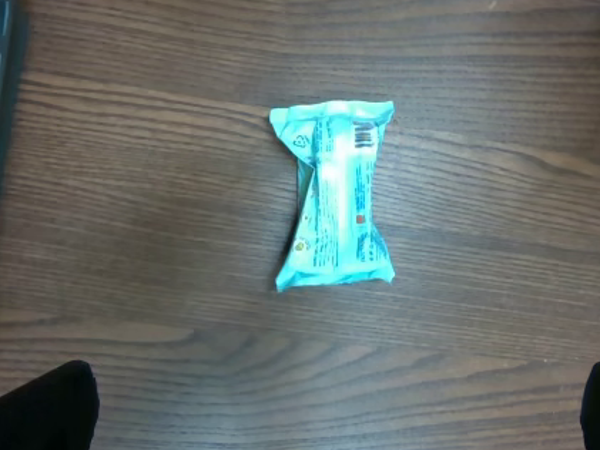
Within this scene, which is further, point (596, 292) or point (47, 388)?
point (596, 292)

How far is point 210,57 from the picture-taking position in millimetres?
330

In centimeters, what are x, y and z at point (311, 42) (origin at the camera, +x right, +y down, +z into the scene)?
(0.9, -13.2, 33.3)

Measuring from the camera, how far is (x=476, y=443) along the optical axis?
0.344m

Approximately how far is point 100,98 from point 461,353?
318 mm

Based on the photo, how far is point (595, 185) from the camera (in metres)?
0.345

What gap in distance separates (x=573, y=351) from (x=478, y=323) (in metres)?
0.083

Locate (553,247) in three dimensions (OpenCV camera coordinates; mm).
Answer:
(196, 17, 344)

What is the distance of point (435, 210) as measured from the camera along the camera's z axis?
1.112 ft

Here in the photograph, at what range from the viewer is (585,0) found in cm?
34.2

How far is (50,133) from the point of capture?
12.85 inches

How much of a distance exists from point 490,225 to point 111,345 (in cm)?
28.8

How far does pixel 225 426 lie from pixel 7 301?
173 millimetres

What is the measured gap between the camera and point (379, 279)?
1.109 ft

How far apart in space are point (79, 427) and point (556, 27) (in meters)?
0.396

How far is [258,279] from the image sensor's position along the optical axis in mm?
334

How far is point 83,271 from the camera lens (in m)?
0.329

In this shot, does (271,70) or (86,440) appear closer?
(86,440)

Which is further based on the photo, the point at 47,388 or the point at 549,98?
the point at 549,98

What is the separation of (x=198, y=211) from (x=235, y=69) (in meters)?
0.104

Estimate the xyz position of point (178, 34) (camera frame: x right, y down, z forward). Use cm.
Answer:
(-8.4, -13.3, 32.9)
